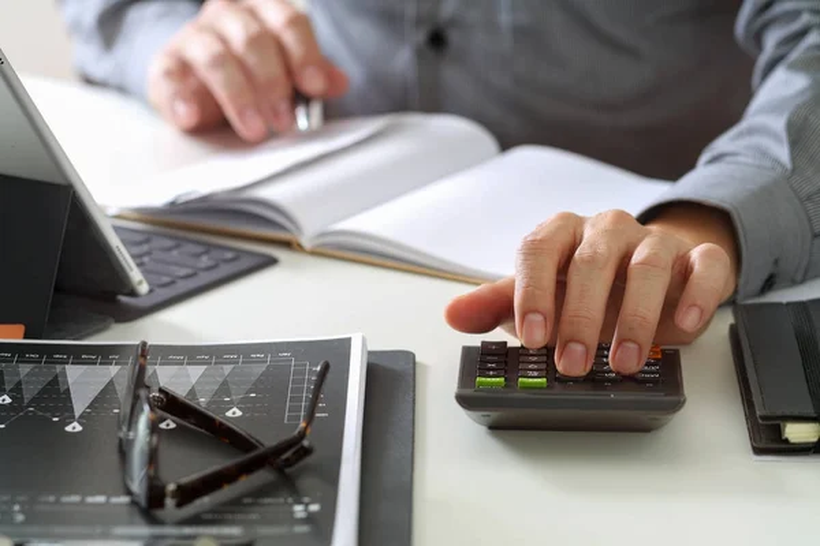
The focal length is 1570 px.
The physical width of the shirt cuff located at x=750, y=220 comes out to 3 inches.
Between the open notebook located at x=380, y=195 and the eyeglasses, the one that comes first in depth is the eyeglasses.
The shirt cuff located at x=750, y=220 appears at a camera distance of 34 inches.
